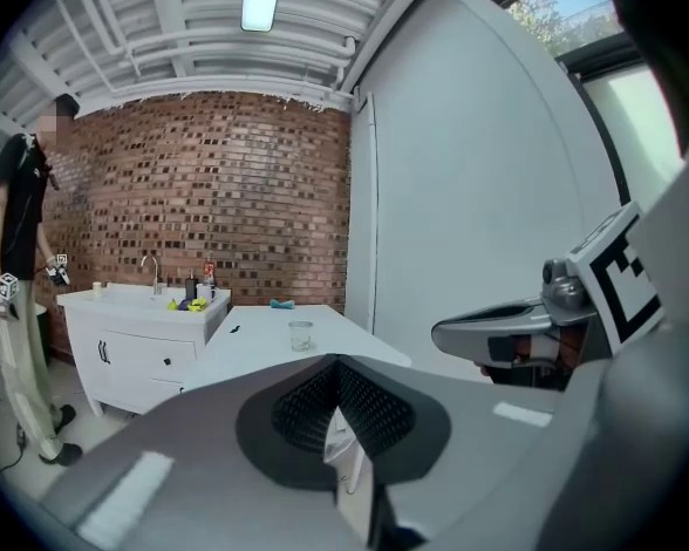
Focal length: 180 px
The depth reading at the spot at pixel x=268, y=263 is 114.6 centimeters.
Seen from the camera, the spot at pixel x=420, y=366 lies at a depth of 68.2 centimeters.
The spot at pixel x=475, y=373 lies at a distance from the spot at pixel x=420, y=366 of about 25.0 centimeters.
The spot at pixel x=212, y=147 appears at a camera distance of 91.0 centimeters.
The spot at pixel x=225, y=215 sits 100.8 centimeters from the camera.
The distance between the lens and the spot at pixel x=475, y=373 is 46.4 centimeters.
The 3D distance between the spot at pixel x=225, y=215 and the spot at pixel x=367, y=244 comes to 96.9 centimeters.
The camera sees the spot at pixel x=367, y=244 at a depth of 109.3 centimeters.
